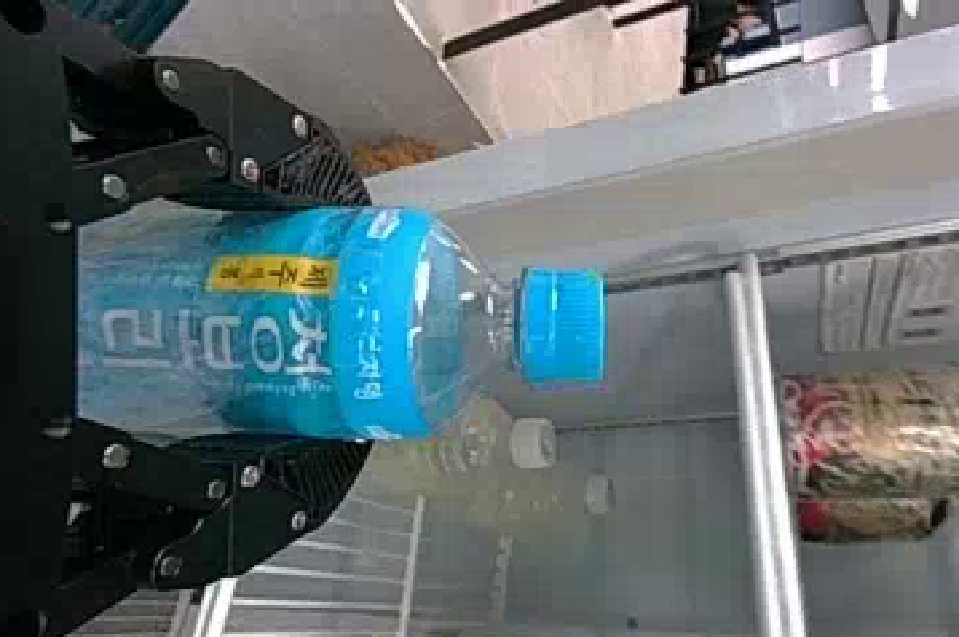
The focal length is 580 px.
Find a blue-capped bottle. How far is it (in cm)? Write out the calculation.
Pixel: (320, 322)
Edge pixels: (341, 210), (341, 437)
Apparent size = 437 - 210 = 227 px
True size ≈ 6.0 cm
Depth = focal length · true size / apparent size = 580 · 6.0 / 227 = 15.3 cm
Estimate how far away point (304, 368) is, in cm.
14.2
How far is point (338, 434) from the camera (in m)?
0.154
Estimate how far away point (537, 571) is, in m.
0.594
